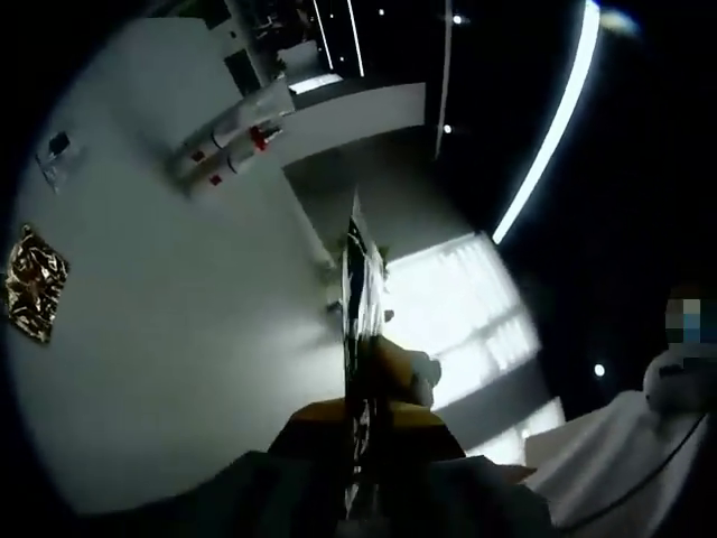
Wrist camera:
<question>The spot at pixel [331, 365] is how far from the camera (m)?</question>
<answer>0.689 m.</answer>
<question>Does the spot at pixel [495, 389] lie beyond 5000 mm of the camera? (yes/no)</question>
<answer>No.</answer>
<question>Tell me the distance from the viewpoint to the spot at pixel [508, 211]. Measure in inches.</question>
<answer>74.8 in.</answer>
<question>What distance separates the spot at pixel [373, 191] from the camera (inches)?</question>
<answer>113.5 in.</answer>
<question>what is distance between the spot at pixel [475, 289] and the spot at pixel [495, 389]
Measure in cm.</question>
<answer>112.8 cm.</answer>
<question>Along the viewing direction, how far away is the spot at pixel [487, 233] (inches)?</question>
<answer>104.3 in.</answer>
